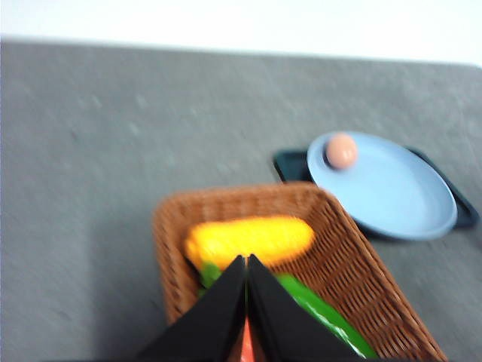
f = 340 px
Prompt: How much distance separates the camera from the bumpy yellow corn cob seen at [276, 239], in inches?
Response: 13.0

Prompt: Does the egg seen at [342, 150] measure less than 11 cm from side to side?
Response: yes

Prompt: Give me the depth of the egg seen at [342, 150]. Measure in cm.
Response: 49.3

